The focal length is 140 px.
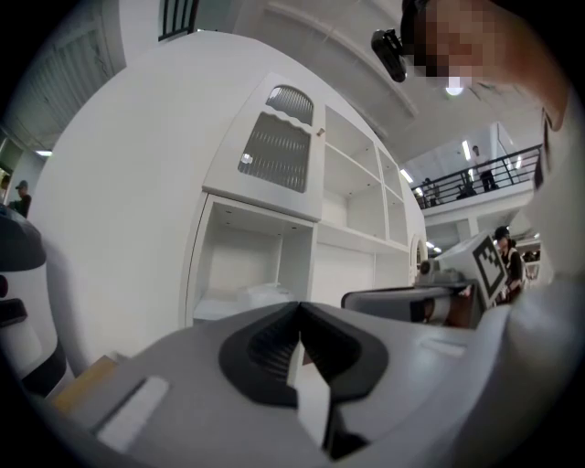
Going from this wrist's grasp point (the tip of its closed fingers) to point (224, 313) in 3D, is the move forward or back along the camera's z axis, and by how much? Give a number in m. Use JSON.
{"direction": "forward", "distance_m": 0.149}

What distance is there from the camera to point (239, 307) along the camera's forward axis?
0.321m

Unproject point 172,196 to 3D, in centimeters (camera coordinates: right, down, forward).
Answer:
(-44.4, -13.6, 39.3)

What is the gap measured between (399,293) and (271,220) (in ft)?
1.031

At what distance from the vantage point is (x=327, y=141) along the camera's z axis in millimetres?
734

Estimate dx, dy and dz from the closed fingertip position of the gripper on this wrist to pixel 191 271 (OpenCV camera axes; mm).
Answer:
(-209, 19, 116)

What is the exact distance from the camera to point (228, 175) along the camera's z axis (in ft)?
0.898

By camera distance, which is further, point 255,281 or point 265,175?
point 255,281

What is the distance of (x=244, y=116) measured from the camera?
0.310m

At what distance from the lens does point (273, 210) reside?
1.082ft

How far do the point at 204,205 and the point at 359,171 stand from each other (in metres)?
0.631

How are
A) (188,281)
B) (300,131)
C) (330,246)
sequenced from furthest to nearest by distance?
1. (330,246)
2. (300,131)
3. (188,281)

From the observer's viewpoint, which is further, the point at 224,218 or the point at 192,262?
the point at 224,218

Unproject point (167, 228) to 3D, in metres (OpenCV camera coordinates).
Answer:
(-0.440, -0.019, 0.377)

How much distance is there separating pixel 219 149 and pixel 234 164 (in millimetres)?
55

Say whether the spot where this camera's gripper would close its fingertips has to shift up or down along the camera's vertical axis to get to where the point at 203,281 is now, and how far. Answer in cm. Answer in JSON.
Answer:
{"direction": "down", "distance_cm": 7.7}

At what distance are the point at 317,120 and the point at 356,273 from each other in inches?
32.30

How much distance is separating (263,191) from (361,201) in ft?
2.012

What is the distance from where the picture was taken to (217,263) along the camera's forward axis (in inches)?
18.13

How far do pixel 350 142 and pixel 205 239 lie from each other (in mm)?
902

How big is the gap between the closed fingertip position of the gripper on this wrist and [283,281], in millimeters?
385

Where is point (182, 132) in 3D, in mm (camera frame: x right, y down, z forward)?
(-486, -440, 413)

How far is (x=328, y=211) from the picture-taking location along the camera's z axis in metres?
0.729

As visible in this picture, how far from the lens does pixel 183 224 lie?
1.332 feet

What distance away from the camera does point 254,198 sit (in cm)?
29.5

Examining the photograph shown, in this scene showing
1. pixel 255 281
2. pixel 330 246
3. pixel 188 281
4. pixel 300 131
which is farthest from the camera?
pixel 330 246
